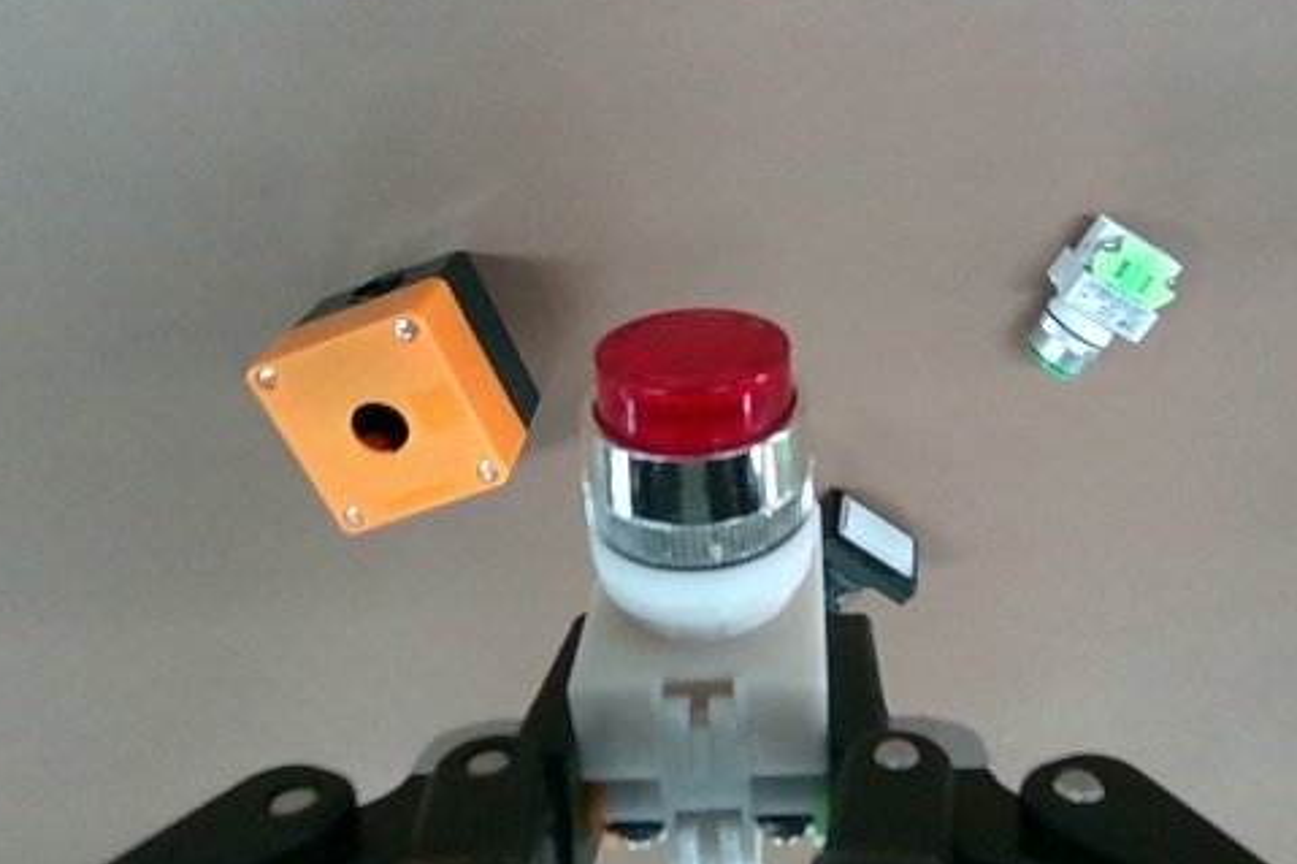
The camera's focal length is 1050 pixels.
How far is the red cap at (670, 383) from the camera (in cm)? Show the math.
True size ≈ 2.2 cm
Endpoints: (597, 383), (792, 383)
Size in pixels = 792 - 597 = 195 px
Distance from the camera = focal length × true size / size in pixels = 1050 × 2.2 / 195 = 11.8 cm
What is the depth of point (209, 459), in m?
0.465
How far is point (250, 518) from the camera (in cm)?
47.7
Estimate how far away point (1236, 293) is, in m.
0.440
